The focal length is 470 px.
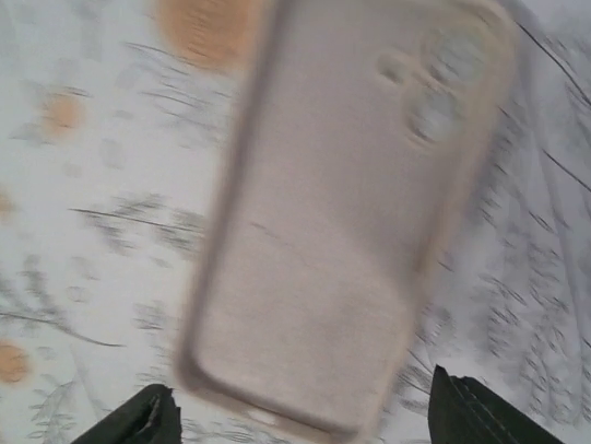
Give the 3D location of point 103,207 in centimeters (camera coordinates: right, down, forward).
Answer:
(-7.1, -0.5, 17.6)

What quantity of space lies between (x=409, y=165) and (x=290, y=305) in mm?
63

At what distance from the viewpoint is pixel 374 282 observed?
15.9 cm

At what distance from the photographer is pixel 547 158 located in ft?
0.47

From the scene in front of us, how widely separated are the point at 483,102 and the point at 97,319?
0.16m

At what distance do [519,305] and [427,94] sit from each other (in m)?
0.07

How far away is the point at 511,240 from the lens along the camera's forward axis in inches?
5.86

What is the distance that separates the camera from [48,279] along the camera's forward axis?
0.606 ft

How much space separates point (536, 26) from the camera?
139 mm

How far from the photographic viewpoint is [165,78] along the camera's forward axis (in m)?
0.16

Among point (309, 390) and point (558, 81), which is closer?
point (558, 81)

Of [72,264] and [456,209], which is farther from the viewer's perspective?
[72,264]

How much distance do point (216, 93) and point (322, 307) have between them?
3.23 inches

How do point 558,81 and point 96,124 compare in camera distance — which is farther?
point 96,124

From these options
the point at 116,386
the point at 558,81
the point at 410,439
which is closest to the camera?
the point at 558,81

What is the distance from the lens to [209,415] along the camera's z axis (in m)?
0.18

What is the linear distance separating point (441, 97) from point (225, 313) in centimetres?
10.5

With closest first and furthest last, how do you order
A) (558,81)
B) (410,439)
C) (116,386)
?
(558,81) → (410,439) → (116,386)

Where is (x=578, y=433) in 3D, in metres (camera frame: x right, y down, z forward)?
(0.096, 0.071, 0.153)

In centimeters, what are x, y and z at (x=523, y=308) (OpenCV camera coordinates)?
(7.5, 2.8, 15.1)

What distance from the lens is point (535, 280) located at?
14.9 centimetres

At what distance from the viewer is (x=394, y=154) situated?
5.99 inches

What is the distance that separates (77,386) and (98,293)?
1.67 inches
